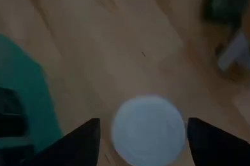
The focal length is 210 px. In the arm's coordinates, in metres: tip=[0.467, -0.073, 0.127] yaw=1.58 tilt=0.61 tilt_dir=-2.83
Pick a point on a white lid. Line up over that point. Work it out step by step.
White lid: at (148, 132)
Where the gripper would land: (149, 129)
Error right in the image ≈ 0.000 m
Error up in the image ≈ -0.001 m
Image right, in the arm's axes = (cos(yaw), sin(yaw)) = (cos(1.58), sin(1.58)) = (-0.009, 1.000)
Image up, in the arm's axes = (-sin(yaw), cos(yaw)) = (-1.000, -0.009)
Move = error right · image right + error up · image up = 0.000 · (-0.009, 1.000) + (-0.001) · (-1.000, -0.009) = (0.001, 0.000) m
Target = tip + move = (0.467, -0.073) + (0.001, 0.000) = (0.468, -0.073) m
Distance to move = √(0.001² + 0.000²) = 0.001 m
Already lined up (within 0.02 m)? 0.001 < 0.02, so yes
